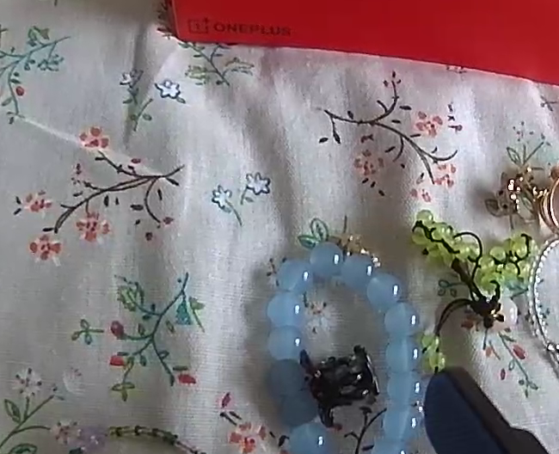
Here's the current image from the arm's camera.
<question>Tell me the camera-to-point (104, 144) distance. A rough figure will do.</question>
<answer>Around 18 cm.</answer>
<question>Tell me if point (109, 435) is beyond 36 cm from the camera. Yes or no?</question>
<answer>no</answer>
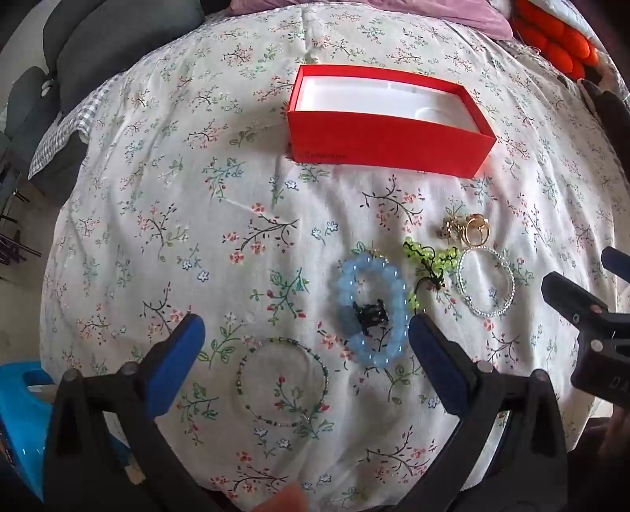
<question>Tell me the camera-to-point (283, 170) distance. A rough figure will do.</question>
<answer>Around 20 cm.</answer>
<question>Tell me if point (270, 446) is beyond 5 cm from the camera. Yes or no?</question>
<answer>yes</answer>
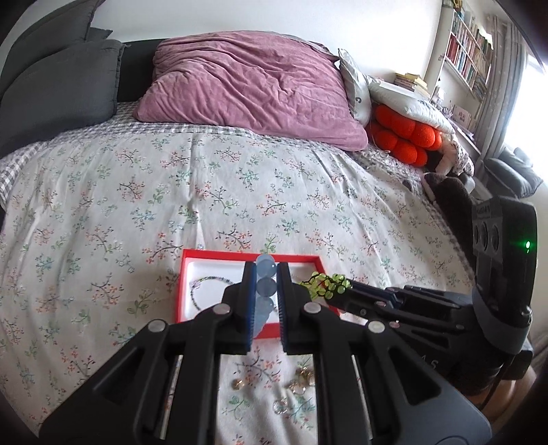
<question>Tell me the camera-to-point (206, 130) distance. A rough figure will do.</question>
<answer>Around 49 cm.</answer>
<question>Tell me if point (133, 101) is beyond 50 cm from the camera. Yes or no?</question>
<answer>yes</answer>
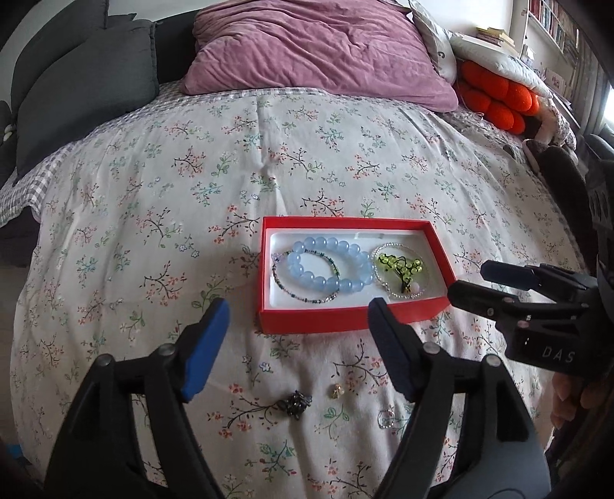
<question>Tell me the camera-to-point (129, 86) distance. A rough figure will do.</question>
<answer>Around 42 cm.</answer>
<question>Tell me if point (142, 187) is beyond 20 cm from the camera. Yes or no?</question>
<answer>yes</answer>
